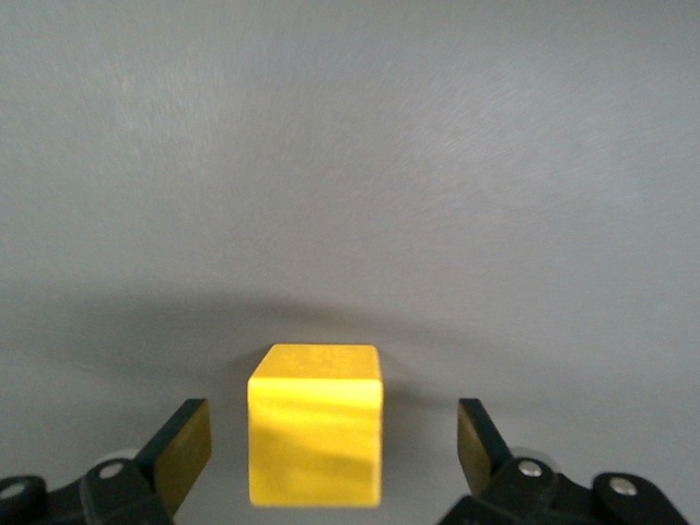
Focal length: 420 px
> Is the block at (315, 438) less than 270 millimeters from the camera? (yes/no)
Yes
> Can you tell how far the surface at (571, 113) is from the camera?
197 millimeters
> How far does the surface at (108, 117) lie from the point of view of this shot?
193 millimeters
